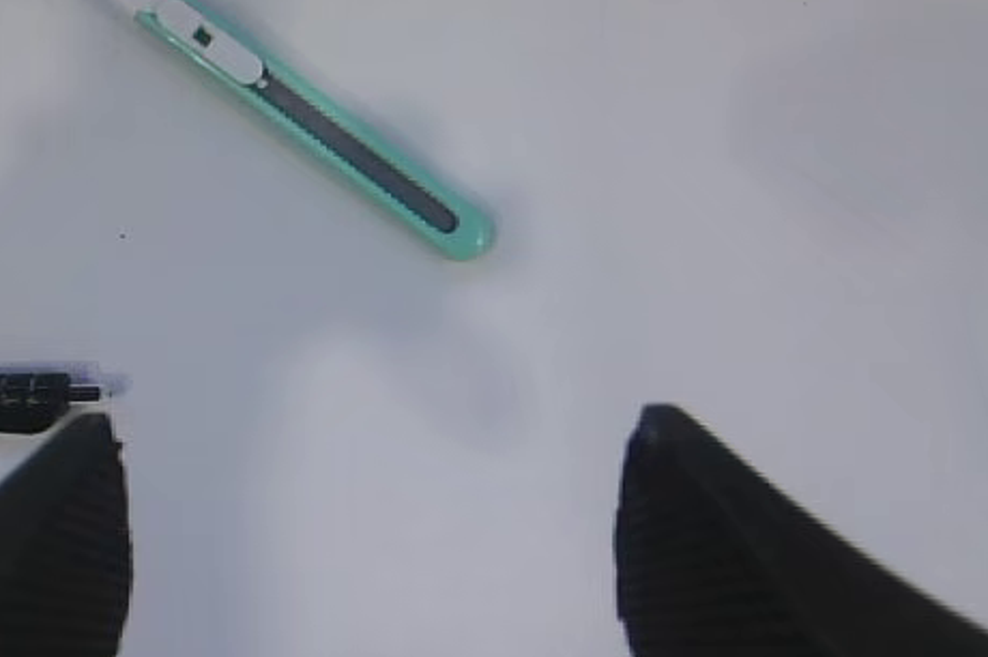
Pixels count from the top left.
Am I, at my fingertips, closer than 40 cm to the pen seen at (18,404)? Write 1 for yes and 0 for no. 1
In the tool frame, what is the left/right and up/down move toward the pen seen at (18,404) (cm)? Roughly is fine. 9 left, 9 down
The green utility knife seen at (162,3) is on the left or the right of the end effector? left
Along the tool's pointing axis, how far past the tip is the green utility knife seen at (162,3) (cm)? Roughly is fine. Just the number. 19
